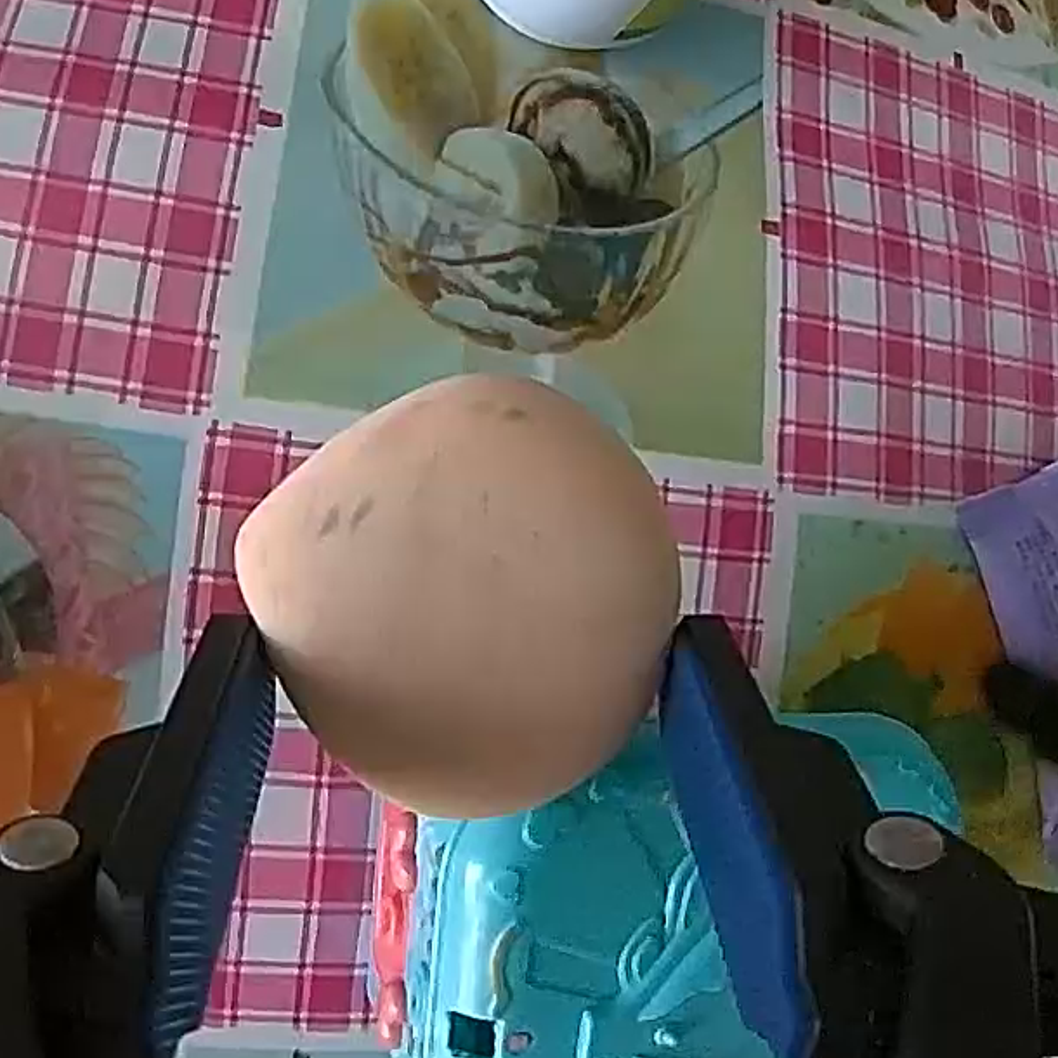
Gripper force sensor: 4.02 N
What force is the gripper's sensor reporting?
The gripper's force sensor is reporting 4.02 N.
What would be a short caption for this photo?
Gripper holding a smooth, rounded object
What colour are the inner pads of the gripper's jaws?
The inner pads of the jaws are blue.
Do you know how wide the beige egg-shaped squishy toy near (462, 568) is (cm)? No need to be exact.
4 cm
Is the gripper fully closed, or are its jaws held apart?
Held apart, around an object
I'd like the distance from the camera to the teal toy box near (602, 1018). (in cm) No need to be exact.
12 cm
